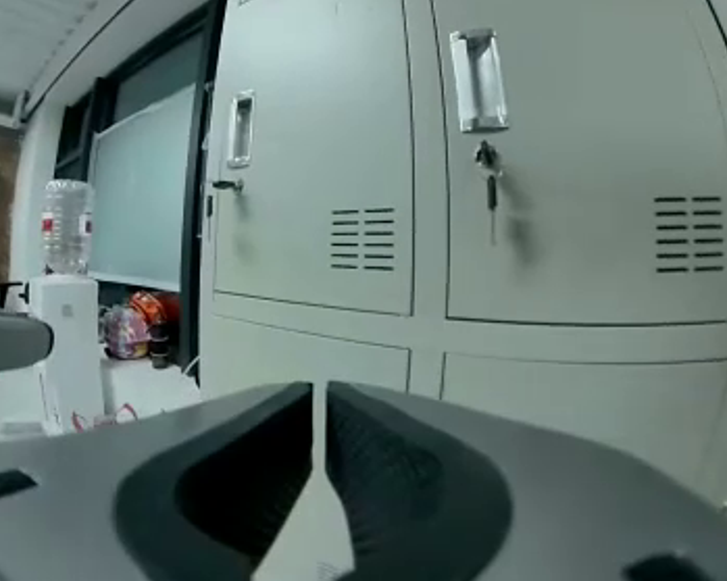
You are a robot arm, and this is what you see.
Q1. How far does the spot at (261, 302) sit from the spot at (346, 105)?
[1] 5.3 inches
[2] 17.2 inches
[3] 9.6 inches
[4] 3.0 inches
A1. 3

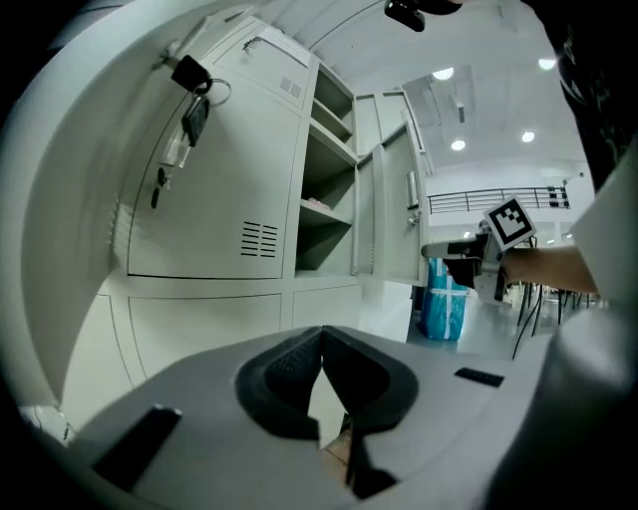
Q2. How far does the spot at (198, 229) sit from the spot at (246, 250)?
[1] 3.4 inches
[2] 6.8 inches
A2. 1

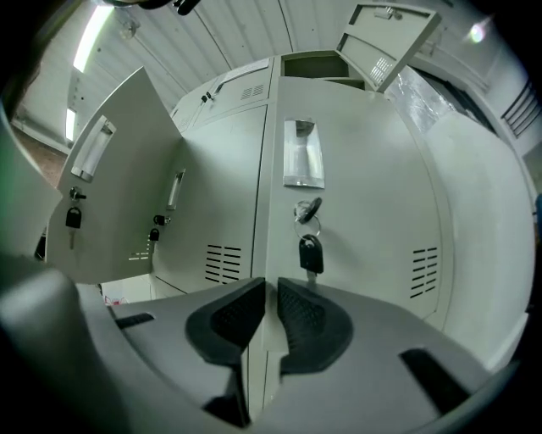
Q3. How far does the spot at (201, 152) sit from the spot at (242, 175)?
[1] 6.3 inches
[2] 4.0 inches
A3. 1

